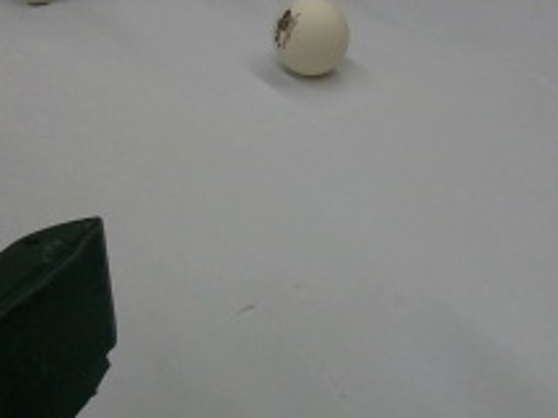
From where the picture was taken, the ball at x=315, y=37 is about 27.7 centimetres away.
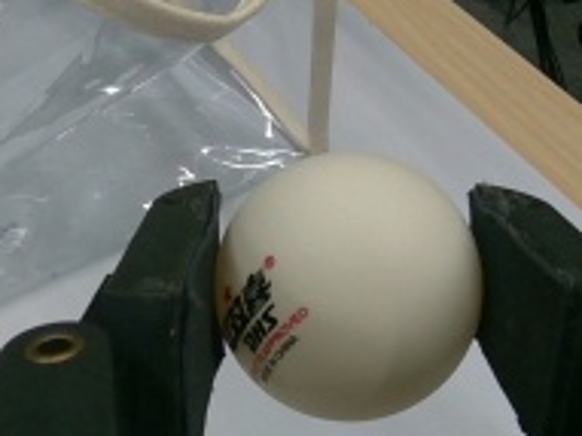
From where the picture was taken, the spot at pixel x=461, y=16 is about 48.7 centimetres away.
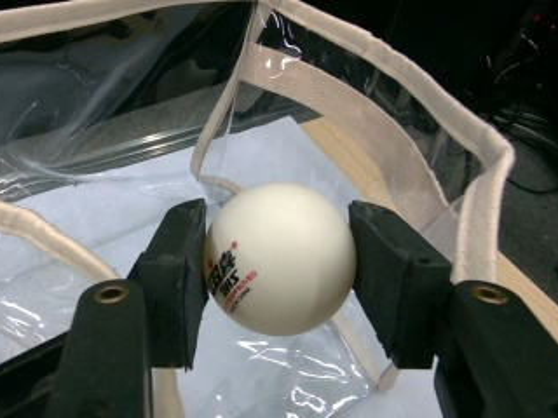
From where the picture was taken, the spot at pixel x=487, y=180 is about 11.9 centimetres away.
